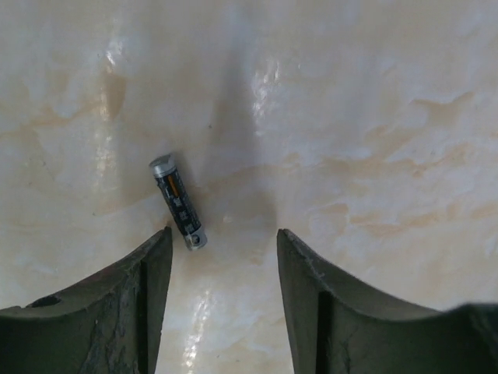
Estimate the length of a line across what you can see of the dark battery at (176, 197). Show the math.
Real span: about 4.4 cm
Endpoints: (159, 157), (198, 248)
Apparent span = sqrt((198 - 159)^2 + (248 - 157)^2) = 99 px
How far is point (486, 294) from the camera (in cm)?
20.3
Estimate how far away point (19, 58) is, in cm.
11.3
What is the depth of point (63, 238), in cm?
14.4
